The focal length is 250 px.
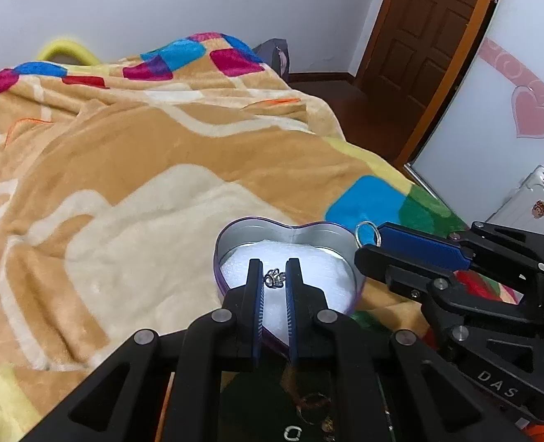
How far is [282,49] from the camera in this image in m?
1.125

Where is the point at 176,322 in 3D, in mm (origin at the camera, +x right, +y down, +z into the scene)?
(-63, 67, 150)

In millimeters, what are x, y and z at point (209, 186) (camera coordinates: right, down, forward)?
(-56, -31, 223)

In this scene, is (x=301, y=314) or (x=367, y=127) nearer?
(x=301, y=314)

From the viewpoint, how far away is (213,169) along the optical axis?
0.761 feet

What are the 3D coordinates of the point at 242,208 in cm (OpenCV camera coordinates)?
(-2.5, -1.1, 21.3)

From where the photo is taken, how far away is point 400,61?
1.402m

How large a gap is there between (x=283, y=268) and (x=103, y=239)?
0.468 feet

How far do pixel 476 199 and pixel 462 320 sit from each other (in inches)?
45.73

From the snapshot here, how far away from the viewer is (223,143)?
249mm

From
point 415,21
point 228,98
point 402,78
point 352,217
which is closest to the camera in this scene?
point 352,217

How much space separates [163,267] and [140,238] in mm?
32

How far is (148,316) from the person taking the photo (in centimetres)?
14.9

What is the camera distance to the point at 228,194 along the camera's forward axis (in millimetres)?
220

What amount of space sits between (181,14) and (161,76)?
798 mm

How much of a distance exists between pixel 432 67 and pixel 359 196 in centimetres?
170.4

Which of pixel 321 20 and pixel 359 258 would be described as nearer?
pixel 359 258

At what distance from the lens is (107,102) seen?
341 mm

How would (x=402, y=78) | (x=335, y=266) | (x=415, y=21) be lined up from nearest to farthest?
(x=335, y=266)
(x=415, y=21)
(x=402, y=78)

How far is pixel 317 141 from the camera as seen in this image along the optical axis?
29.2cm

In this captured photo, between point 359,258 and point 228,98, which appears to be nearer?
point 359,258

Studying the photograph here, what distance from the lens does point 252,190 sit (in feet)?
0.740

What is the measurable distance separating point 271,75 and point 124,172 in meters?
0.464
